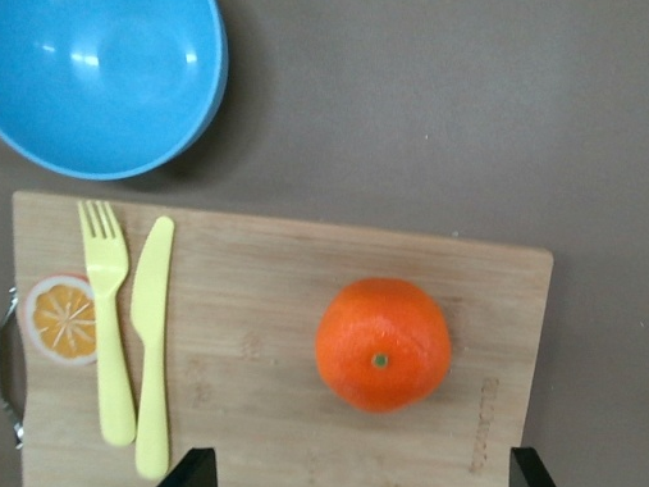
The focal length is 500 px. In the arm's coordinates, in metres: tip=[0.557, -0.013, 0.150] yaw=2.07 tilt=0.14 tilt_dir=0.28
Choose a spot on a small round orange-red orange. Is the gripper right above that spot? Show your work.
Small round orange-red orange: at (382, 345)
Spot straight below the gripper: (380, 353)
Error right in the image: about 0.001 m
Error up in the image: about 0.004 m
Image right, in the arm's axes = (cos(yaw), sin(yaw)) = (cos(2.07), sin(2.07)) = (-0.479, 0.878)
Image up, in the arm's axes = (-sin(yaw), cos(yaw)) = (-0.878, -0.479)
Move = error right * image right + error up * image up = 0.001 * (-0.479, 0.878) + 0.004 * (-0.878, -0.479) = (-0.004, -0.001) m
Goal = tip + move = (0.557, -0.013) + (-0.004, -0.001) = (0.553, -0.014) m
Distance to move = sqrt((-0.004)^2 + (-0.001)^2) = 0.004 m
Lined up (within 0.02 m)? 0.004 < 0.02, so yes
